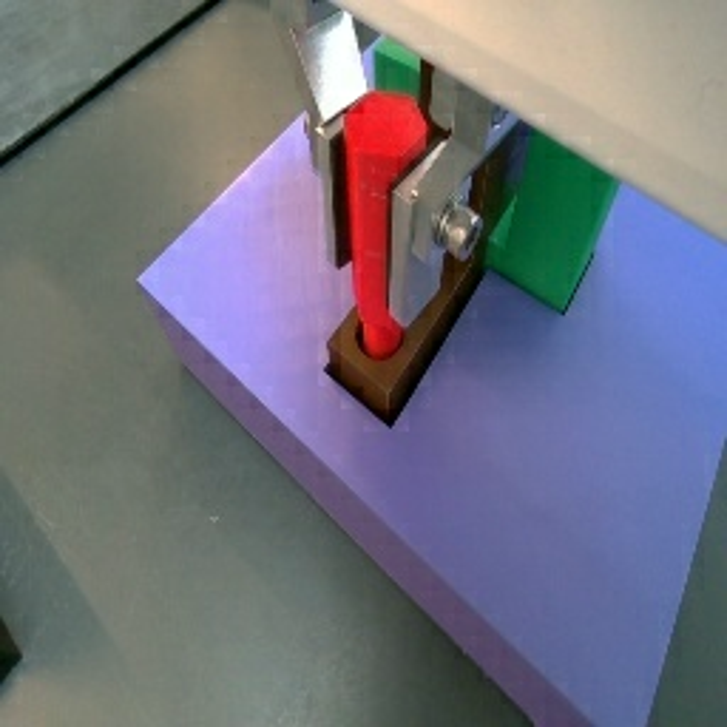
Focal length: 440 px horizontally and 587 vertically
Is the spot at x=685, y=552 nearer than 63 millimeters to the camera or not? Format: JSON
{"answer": false}
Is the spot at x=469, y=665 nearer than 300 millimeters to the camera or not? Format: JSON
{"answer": true}
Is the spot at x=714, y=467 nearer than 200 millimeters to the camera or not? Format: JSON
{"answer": true}
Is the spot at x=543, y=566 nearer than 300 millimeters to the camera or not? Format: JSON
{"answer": true}
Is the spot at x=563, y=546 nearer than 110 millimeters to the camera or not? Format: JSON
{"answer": false}
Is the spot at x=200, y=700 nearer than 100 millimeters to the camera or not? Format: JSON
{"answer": false}
